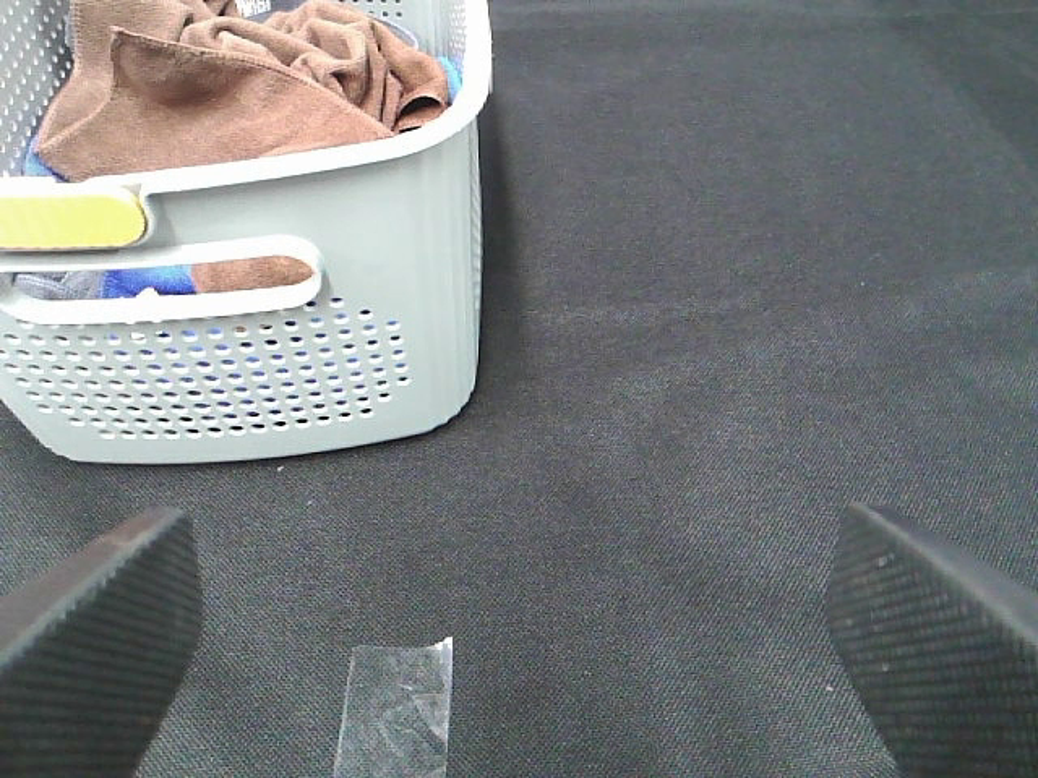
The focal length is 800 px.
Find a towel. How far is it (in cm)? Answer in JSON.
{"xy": [258, 73], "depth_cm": 45.5}
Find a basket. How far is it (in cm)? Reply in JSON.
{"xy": [325, 209], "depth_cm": 28.3}
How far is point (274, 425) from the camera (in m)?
0.384
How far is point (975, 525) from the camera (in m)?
0.390
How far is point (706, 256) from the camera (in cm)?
51.5
